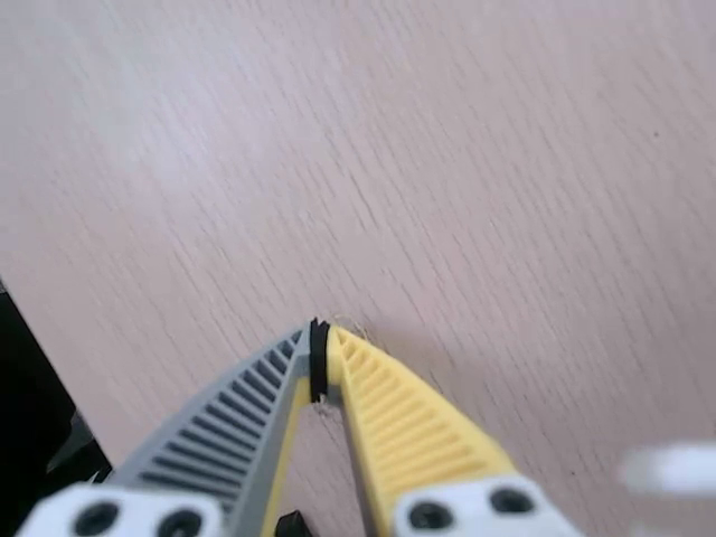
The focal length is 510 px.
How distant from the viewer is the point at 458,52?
0.126 meters

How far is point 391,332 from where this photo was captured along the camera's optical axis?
13.9 cm

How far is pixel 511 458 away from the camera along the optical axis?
0.140m

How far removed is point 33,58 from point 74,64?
1.2 centimetres

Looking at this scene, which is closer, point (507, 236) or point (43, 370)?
point (507, 236)

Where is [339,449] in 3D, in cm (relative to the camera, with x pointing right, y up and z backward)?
(-0.2, -5.3, -14.5)

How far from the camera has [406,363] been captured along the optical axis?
14.0 centimetres

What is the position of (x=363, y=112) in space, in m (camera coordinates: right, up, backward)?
(0.004, 0.038, -0.131)

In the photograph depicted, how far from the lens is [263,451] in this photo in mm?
86

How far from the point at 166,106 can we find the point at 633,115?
11.9cm

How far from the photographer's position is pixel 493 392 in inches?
5.44

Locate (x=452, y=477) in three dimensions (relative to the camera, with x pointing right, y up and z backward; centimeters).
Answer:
(1.7, -3.5, -8.3)

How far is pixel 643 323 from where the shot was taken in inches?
5.16

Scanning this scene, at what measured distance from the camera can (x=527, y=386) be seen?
0.449 feet

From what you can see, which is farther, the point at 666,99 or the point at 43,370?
the point at 43,370

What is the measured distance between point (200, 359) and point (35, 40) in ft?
0.320

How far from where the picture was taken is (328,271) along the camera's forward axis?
0.138 m

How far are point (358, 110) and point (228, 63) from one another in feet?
0.118

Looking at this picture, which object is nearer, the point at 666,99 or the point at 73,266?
the point at 666,99

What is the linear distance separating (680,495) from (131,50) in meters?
0.189

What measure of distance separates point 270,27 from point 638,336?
0.123 meters
